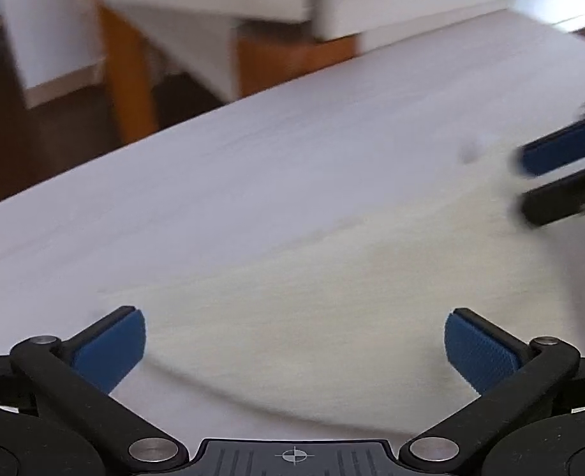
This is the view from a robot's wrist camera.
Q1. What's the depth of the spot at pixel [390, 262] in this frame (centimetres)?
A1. 22.4 cm.

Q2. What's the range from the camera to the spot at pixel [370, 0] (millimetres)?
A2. 340 mm.

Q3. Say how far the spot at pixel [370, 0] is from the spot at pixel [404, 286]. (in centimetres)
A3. 24.3 cm.

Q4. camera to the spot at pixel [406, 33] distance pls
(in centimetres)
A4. 40.5 cm.

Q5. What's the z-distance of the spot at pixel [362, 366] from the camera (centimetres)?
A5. 18.7 cm.

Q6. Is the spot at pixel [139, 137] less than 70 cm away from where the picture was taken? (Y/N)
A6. N.

